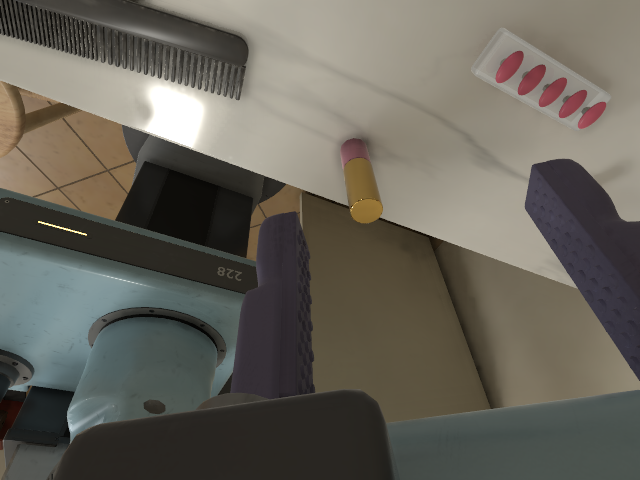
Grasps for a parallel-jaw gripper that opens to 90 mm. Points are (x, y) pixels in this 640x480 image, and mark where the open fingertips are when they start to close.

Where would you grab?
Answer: [[512, 115], [572, 44]]

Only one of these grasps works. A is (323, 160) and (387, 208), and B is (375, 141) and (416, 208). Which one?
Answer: A

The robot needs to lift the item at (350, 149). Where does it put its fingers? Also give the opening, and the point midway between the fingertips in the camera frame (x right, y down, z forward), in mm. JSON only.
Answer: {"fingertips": [[329, 189], [392, 174]], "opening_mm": 44, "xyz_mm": [28, -39, 270]}

